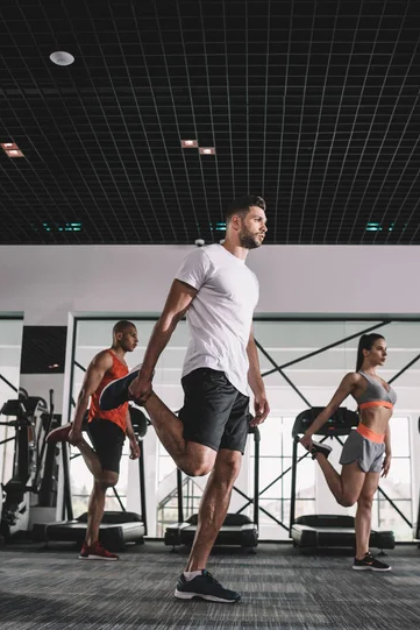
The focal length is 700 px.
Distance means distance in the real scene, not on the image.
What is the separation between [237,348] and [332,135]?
3.00 meters

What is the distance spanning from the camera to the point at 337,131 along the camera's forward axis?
517 centimetres

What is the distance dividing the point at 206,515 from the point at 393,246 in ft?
18.0

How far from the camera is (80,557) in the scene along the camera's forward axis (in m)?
4.40

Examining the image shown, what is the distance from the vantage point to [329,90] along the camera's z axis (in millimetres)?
4622

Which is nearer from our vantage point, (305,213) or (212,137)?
(212,137)

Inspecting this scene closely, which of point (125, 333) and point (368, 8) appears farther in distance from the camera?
point (125, 333)

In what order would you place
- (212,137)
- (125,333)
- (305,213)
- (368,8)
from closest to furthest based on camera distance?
(368,8) < (125,333) < (212,137) < (305,213)

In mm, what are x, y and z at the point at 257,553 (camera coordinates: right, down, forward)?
(366, 1827, 5387)

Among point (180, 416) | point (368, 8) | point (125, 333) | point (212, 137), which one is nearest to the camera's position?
point (180, 416)

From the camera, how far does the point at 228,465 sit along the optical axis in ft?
8.75

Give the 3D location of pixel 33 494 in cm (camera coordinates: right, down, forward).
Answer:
(-173, 175, 687)

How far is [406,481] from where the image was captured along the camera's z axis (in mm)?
7005

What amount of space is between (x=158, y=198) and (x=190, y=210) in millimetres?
400

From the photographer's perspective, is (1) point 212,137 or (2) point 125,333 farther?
(1) point 212,137

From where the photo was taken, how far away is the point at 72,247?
25.1ft

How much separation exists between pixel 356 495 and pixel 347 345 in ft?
11.3

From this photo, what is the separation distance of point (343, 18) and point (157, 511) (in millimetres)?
4992

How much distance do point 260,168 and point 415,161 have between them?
1271 mm

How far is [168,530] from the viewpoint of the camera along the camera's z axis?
5.40 metres

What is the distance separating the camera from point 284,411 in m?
7.16

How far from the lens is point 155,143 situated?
546 centimetres

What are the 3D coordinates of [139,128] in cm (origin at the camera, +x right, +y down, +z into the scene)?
(-53, -140, 522)
